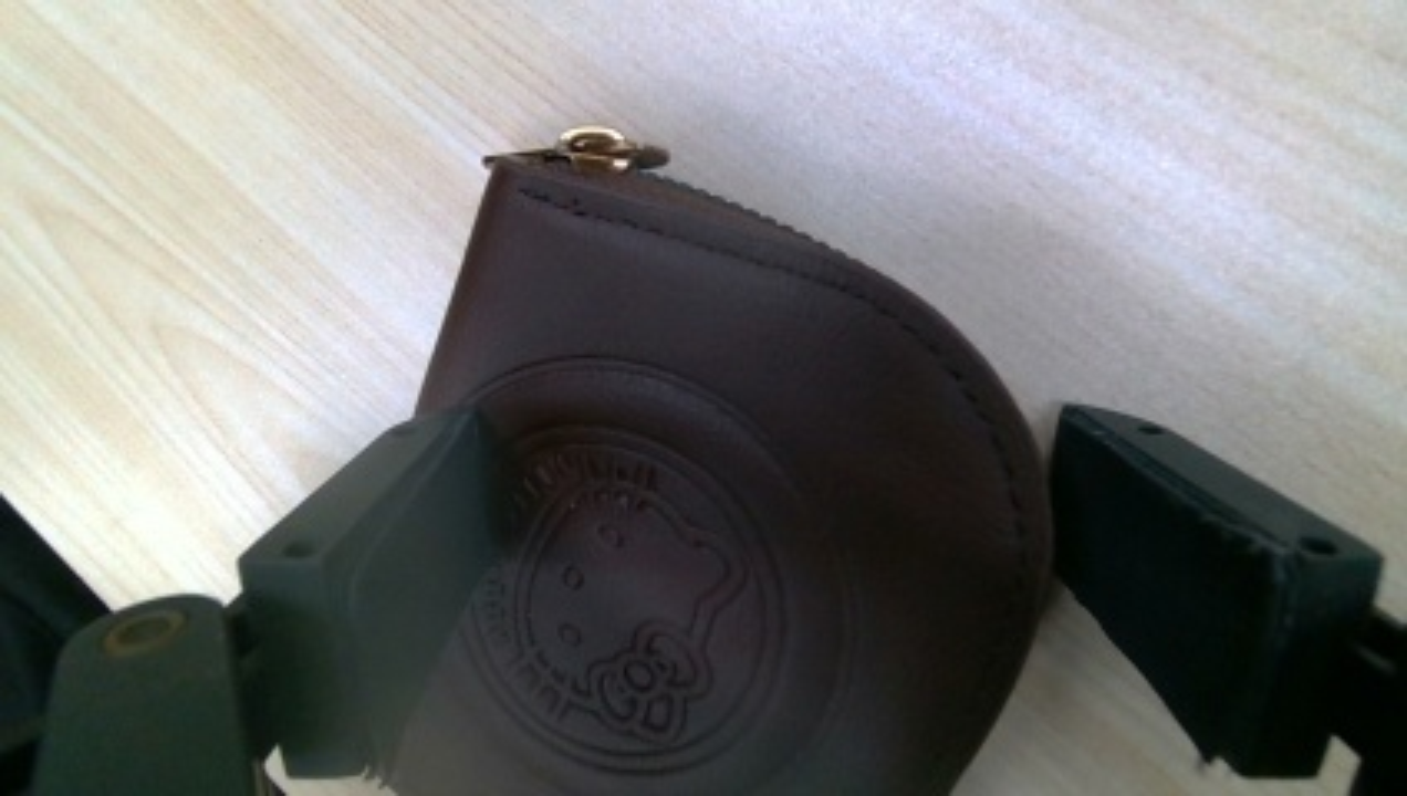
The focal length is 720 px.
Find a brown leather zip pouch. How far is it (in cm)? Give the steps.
Location: (744, 628)
Edges: (494, 478), (1046, 518)
Apparent span = sqrt((1046 - 494)^2 + (518 - 478)^2) = 553 px
Physical span: about 6.1 cm
Distance = focal length * physical span / apparent span = 720 * 6.1 / 553 = 7.9 cm
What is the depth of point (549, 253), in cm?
8.6
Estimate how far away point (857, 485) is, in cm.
7.9
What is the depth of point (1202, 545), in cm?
6.6
